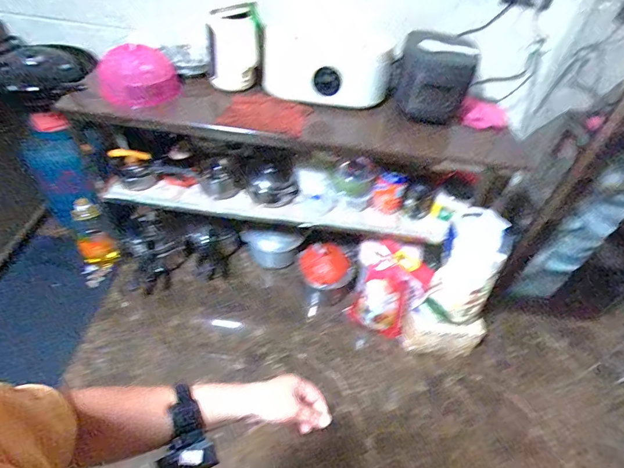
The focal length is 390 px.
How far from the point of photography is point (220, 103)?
1.459 metres

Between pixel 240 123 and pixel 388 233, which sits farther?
pixel 388 233

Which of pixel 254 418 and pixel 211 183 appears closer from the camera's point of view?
pixel 254 418

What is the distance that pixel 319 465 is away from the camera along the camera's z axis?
1.352 metres

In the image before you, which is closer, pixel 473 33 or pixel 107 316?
pixel 473 33

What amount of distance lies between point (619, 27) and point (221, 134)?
1.450 metres

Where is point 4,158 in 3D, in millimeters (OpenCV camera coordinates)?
(-1236, -305, 1585)

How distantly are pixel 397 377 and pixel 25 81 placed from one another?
181.9cm

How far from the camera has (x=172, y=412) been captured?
48.7cm

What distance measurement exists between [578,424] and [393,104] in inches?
55.91

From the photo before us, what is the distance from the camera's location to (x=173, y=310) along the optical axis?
170.8cm

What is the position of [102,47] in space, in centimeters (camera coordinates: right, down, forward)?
(-84.3, -74.9, 158.7)

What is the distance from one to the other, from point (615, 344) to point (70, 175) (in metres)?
2.507

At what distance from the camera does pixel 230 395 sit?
524mm

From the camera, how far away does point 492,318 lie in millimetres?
1844

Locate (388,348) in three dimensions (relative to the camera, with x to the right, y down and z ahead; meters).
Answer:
(0.321, 0.479, 1.655)

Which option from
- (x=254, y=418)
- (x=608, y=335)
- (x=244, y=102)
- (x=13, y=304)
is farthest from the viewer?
(x=608, y=335)

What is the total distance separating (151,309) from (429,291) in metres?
1.165

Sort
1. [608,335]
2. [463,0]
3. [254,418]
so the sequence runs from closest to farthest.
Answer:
[254,418] → [463,0] → [608,335]

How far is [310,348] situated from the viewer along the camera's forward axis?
1635mm

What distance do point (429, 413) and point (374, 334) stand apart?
366 millimetres

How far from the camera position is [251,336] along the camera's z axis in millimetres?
1649

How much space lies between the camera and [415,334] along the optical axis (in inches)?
62.81
